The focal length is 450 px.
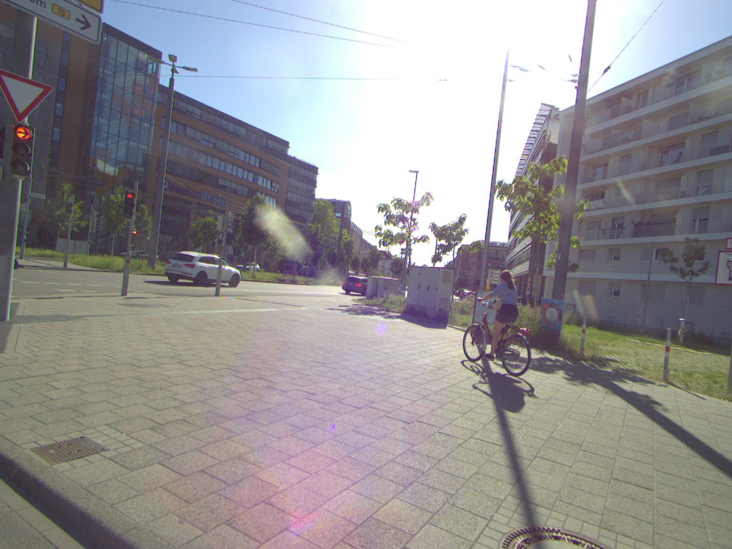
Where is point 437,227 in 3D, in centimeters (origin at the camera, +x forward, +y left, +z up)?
(3311, -526, 331)

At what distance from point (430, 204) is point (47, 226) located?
58.0m

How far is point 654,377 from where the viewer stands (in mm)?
8465

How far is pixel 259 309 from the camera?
1445cm

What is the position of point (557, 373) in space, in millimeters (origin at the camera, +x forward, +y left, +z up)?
(7955, -3463, -1706)

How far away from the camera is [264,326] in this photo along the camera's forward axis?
10.3 m

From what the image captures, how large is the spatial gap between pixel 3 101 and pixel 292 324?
6.68 meters

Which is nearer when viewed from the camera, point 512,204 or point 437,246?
point 512,204

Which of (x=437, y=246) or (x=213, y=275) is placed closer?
(x=213, y=275)

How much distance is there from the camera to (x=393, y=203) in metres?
24.1

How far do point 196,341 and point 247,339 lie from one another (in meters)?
0.91

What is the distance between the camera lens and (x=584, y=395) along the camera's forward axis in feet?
20.6

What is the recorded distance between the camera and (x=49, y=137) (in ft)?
182

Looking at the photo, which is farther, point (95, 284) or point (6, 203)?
point (6, 203)

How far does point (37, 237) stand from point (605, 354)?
210ft

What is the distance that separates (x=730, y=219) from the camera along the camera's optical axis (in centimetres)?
3090

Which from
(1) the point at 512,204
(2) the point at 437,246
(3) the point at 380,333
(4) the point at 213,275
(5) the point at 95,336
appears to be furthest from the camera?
(2) the point at 437,246

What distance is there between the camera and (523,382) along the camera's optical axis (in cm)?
678

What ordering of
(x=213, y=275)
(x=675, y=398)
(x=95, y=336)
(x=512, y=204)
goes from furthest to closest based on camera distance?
(x=213, y=275)
(x=512, y=204)
(x=95, y=336)
(x=675, y=398)

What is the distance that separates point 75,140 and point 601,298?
222ft

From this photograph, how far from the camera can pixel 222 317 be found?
11.3 m

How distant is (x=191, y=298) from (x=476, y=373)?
1253cm

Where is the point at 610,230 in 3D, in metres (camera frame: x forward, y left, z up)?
(40.43, -22.28, 3.82)
